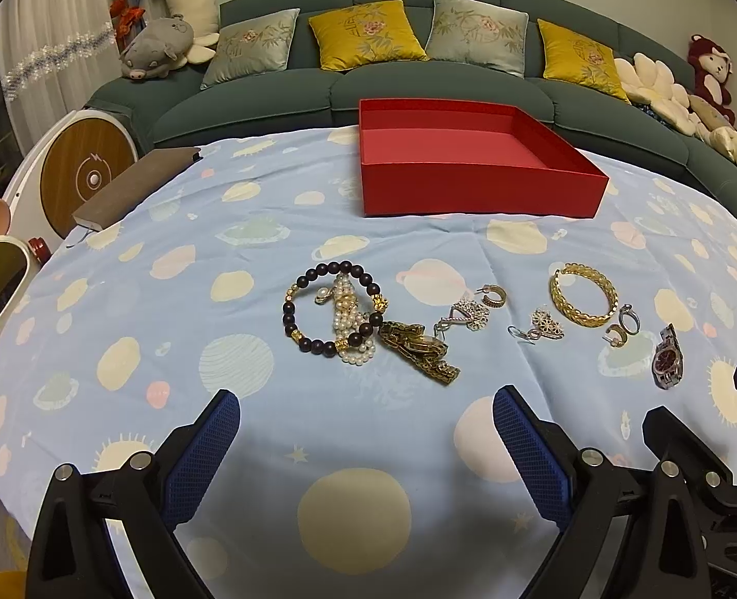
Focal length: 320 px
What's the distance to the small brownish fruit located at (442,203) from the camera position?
no small brownish fruit visible
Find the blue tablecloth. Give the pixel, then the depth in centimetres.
(171,319), 20.2 centimeters
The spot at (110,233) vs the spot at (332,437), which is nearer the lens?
the spot at (332,437)
